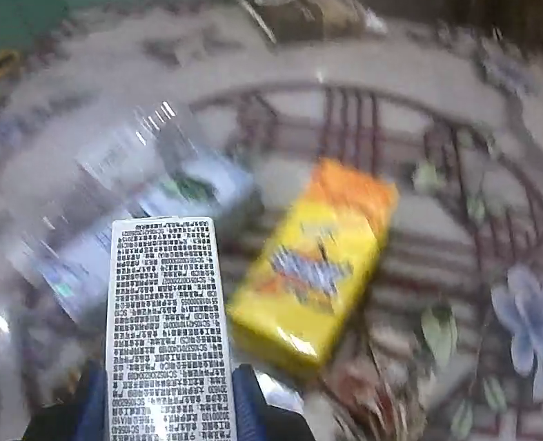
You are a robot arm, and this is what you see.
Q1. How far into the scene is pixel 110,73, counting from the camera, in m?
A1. around 0.458 m

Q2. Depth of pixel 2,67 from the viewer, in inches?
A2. around 66.9 in

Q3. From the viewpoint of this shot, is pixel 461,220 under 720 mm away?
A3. yes

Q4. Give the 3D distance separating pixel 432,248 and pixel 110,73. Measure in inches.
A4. around 15.5 in

